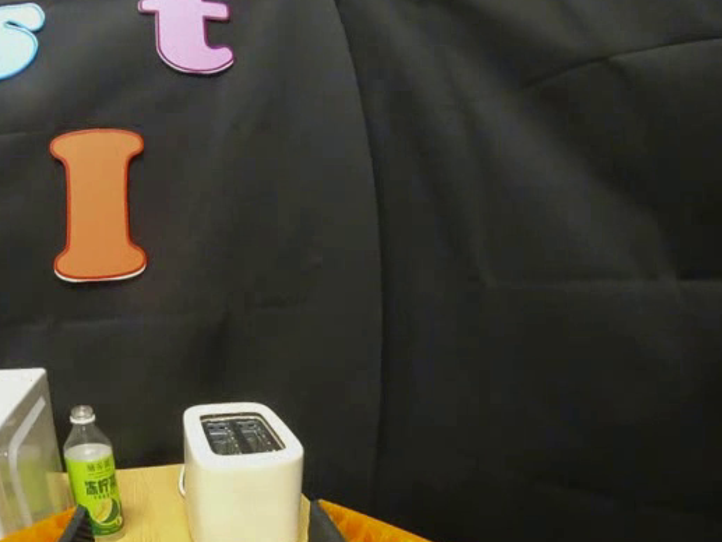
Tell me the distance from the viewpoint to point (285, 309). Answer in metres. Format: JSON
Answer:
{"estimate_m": 0.824}
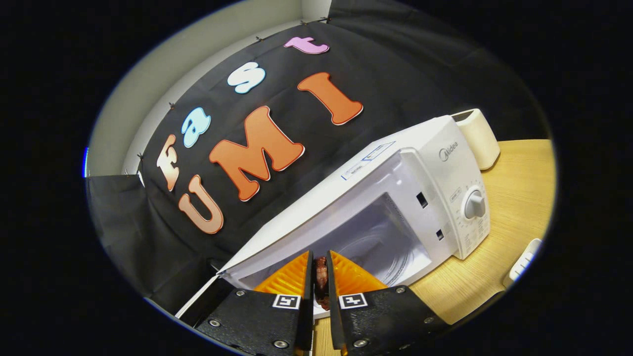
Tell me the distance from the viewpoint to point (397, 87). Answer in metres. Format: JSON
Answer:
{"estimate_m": 0.546}
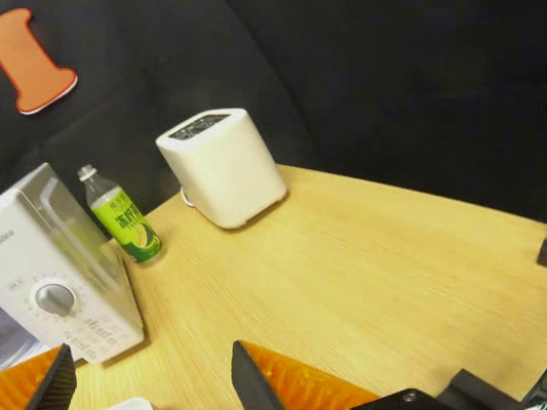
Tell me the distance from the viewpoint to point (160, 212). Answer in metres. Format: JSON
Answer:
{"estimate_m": 0.679}
